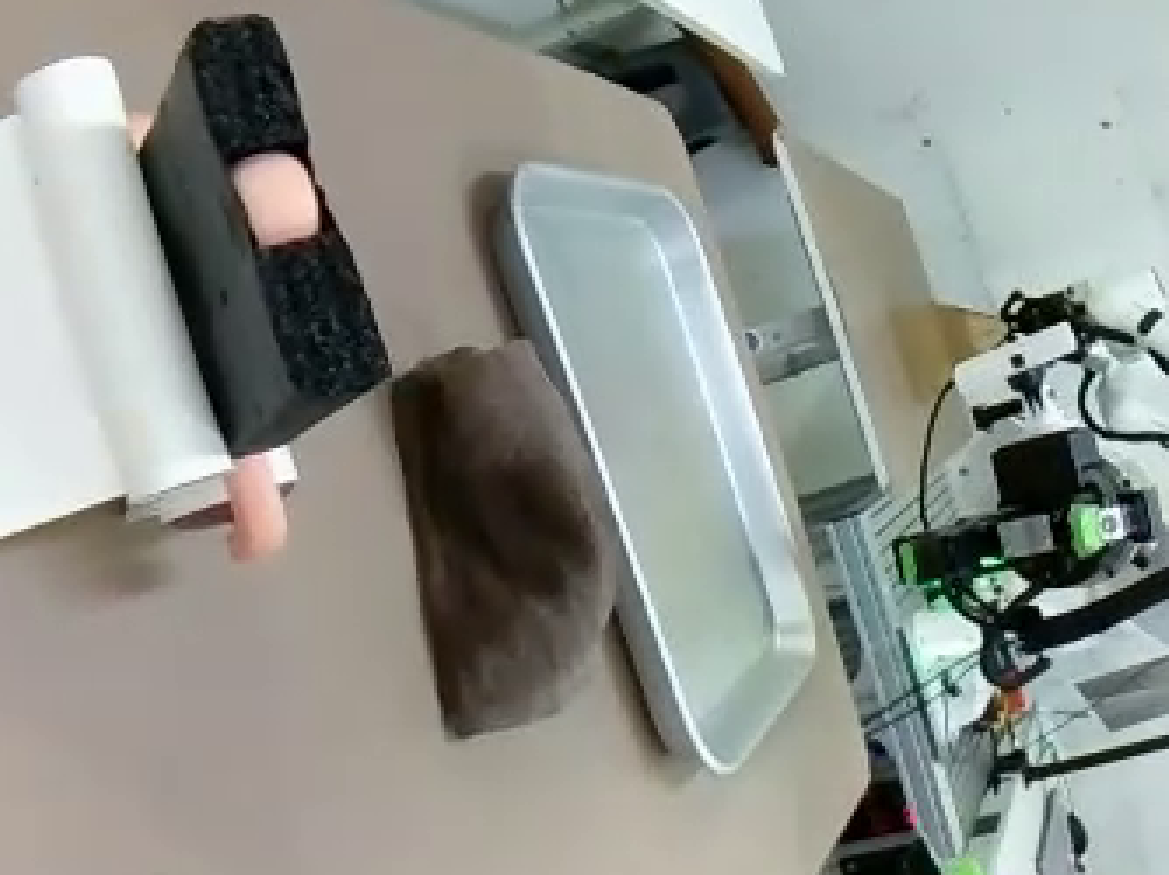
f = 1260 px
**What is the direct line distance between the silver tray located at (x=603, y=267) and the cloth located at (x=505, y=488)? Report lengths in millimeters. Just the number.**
330

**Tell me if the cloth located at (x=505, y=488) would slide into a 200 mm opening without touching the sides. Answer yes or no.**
yes

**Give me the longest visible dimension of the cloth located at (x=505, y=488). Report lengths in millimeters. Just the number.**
156

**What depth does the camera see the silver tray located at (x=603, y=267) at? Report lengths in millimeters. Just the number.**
806

